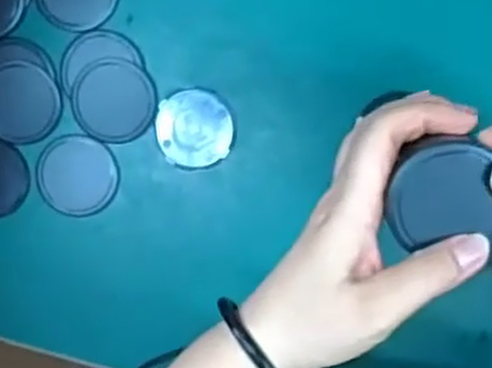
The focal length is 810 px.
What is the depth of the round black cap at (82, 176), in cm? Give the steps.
Opposite edges: (35, 176), (120, 176)
True size ≈ 5.3 cm
Apparent size = 120 - 35 = 85 px
Depth = focal length × true size / apparent size = 810 × 5.3 / 85 = 50.5 cm
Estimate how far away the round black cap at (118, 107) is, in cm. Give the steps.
Opposite edges: (69, 99), (157, 99)
True size ≈ 5.5 cm
Apparent size = 157 - 69 = 88 px
Depth = focal length × true size / apparent size = 810 × 5.5 / 88 = 50.6 cm
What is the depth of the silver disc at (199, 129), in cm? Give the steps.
Opposite edges: (194, 88), (194, 170)
True size ≈ 5.1 cm
Apparent size = 170 - 88 = 82 px
Depth = focal length × true size / apparent size = 810 × 5.1 / 82 = 50.4 cm
